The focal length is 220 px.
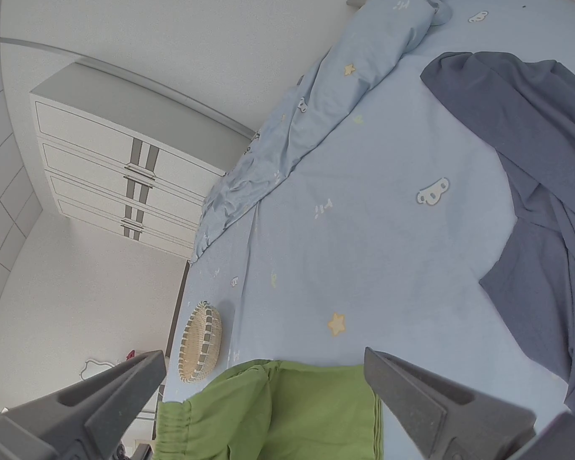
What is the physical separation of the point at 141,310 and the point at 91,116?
2992 millimetres

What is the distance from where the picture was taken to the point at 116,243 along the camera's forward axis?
2.958m

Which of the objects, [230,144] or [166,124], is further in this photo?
[230,144]

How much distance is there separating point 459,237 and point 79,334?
4.078 m

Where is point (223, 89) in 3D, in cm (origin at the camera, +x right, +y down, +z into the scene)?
(-43.3, -102.6, 138.6)

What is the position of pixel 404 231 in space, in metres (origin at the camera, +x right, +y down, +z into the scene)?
(0.166, 0.000, 0.293)

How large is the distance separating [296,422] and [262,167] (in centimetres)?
70.4

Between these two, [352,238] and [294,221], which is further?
[294,221]

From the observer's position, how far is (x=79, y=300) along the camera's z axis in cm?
230.7

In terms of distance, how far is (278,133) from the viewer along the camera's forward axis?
71.1 cm

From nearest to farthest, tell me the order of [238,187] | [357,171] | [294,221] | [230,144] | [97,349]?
[357,171], [294,221], [238,187], [230,144], [97,349]

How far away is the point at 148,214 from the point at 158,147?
839 mm

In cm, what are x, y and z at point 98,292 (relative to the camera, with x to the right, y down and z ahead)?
(-292.6, 93.2, 252.8)

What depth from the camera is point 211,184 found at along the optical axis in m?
1.497

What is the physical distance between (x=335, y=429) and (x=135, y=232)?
8.297 feet

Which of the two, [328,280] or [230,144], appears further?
[230,144]

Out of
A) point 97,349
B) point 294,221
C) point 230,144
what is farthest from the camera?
point 97,349

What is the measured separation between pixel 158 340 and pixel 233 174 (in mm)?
3230

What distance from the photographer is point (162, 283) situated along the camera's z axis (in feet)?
10.535

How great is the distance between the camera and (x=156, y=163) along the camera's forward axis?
130.2 cm

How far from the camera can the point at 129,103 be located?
1.127 meters

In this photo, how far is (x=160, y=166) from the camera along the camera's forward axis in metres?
1.330

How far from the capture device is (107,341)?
235.2 cm
